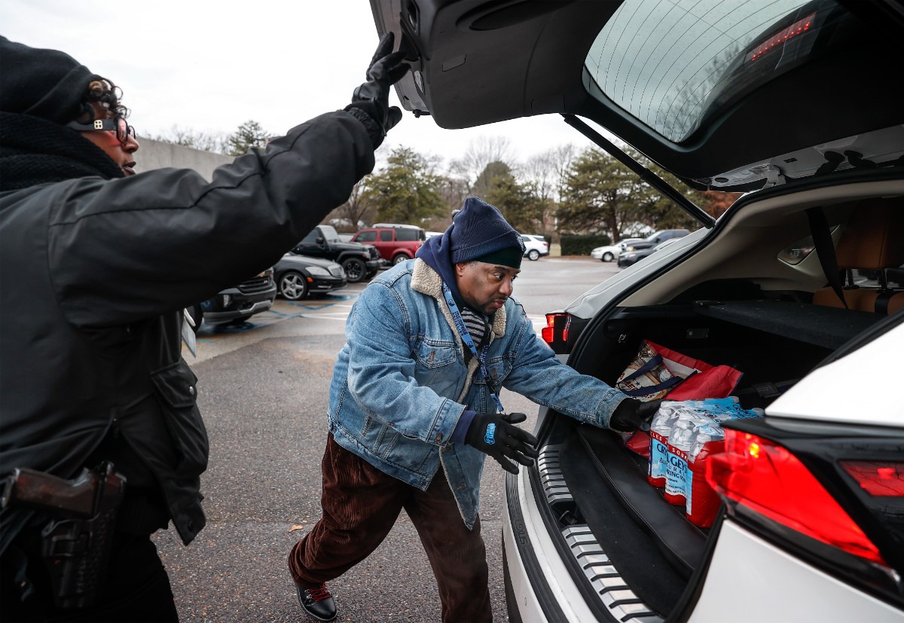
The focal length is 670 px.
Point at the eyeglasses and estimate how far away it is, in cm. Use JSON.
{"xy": [107, 126], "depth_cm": 127.2}
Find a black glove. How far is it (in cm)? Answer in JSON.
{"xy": [379, 91], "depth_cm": 134.6}
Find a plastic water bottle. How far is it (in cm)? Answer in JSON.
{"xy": [697, 477], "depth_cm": 152.6}
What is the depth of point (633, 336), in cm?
212.5
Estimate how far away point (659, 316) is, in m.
2.08
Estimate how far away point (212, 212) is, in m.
1.07
